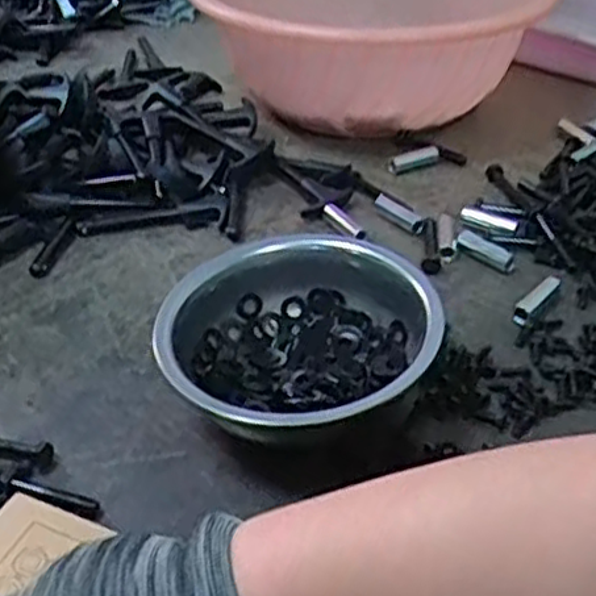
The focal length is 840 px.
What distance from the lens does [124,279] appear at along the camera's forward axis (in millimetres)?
686

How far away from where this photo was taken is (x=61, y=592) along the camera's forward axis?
1.092ft

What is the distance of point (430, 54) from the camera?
0.75 meters

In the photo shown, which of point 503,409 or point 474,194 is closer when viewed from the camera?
point 503,409

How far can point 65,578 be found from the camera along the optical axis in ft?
1.12

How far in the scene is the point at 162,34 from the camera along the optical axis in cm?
118.0

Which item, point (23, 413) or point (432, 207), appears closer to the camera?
point (23, 413)

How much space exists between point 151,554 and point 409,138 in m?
0.60

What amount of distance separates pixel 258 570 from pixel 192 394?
16.6 cm

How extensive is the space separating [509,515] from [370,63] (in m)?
0.54

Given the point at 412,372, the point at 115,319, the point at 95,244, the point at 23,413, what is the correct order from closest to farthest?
the point at 412,372
the point at 23,413
the point at 115,319
the point at 95,244

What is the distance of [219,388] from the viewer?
55.1 centimetres

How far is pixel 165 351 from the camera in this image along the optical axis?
0.52 m

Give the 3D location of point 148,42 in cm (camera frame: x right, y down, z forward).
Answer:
(-20.0, -34.1, 112.9)

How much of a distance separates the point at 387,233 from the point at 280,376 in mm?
220

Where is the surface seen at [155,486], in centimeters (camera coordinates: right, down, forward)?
(-8.5, 11.3, 50.3)

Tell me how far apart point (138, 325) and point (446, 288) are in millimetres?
240

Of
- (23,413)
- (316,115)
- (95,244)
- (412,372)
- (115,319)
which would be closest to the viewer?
(412,372)

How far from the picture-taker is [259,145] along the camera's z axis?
0.85 meters

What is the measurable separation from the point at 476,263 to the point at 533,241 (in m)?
0.06

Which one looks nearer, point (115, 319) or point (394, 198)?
point (115, 319)

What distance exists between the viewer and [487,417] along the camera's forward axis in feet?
1.77

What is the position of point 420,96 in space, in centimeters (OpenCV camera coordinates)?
(11.8, -19.4, 81.5)
